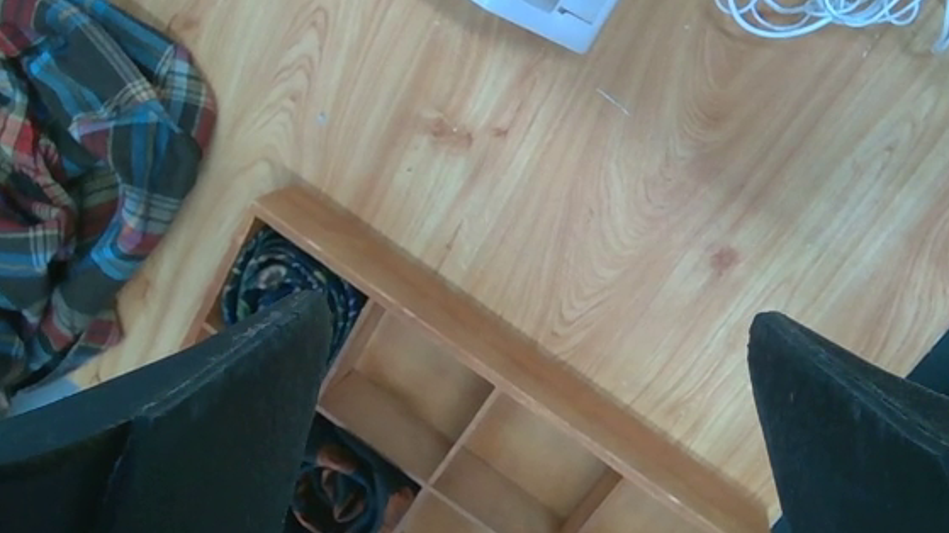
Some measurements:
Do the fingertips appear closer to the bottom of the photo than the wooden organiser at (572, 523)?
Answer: no
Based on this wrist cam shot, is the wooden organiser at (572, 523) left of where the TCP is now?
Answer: no
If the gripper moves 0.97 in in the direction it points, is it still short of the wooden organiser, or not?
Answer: yes
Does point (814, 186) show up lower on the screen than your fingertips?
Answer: no
